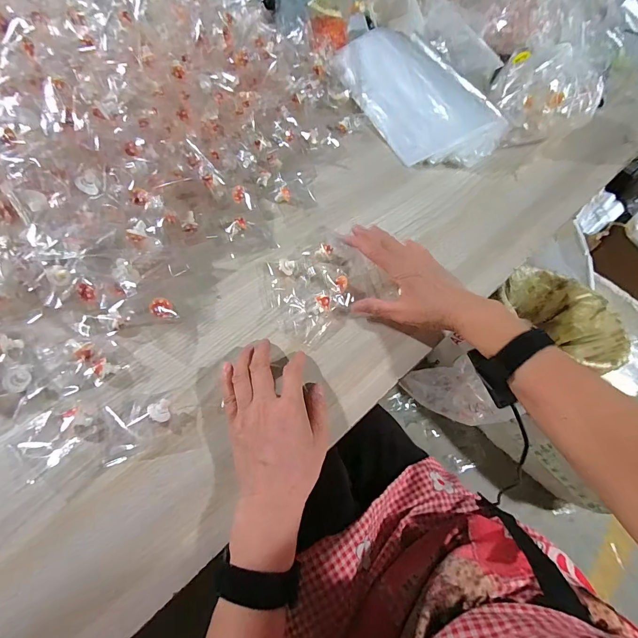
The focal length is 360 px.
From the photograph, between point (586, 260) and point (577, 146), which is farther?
point (586, 260)

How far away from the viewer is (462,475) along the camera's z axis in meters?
0.996

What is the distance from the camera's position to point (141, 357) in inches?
14.78

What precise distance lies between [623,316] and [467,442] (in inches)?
24.62

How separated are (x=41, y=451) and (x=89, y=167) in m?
0.297

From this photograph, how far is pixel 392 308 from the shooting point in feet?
1.279

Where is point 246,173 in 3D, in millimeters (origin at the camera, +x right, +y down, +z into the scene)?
(-104, -209, 512)

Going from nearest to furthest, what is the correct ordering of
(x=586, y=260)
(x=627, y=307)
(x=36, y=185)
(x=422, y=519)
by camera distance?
(x=36, y=185), (x=422, y=519), (x=586, y=260), (x=627, y=307)

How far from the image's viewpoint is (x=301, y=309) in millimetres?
414

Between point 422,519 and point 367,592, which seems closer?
point 367,592

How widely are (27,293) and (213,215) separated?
22.8 centimetres

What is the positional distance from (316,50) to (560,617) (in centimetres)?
84.2

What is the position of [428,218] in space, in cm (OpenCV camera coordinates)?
(16.3, -15.0, 53.0)

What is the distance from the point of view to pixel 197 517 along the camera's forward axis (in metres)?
0.306

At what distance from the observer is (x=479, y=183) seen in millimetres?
573

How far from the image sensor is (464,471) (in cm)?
100.1

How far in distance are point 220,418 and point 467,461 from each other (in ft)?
3.005

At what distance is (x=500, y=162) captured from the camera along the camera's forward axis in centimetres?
60.1

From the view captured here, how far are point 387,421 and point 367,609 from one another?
237 millimetres

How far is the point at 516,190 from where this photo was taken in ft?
1.873

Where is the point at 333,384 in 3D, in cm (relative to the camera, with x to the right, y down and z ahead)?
(1.6, 7.0, 38.0)

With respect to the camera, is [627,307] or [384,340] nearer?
[384,340]

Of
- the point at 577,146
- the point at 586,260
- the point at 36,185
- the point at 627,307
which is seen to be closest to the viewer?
the point at 36,185
